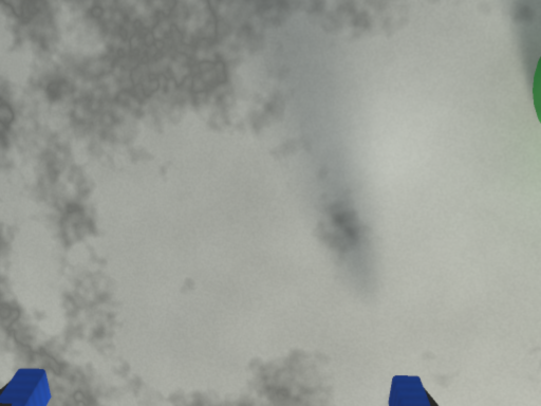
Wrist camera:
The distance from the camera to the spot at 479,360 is twelve centimetres.
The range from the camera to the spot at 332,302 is thirteen centimetres.
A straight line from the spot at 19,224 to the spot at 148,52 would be seven centimetres long.
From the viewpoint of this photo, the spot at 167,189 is thirteen centimetres away.
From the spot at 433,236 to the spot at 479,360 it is three centimetres.
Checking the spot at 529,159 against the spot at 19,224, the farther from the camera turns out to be the spot at 19,224.
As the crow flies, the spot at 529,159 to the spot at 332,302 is six centimetres.
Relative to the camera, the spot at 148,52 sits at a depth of thirteen centimetres.
